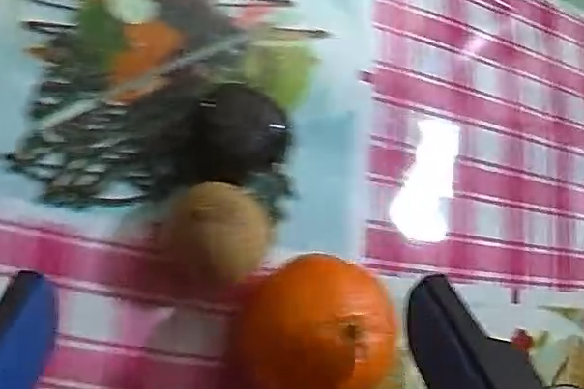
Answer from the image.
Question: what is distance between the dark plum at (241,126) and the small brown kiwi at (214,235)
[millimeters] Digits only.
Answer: 29

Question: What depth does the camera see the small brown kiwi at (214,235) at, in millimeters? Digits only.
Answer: 138

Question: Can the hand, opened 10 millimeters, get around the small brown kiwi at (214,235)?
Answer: No.

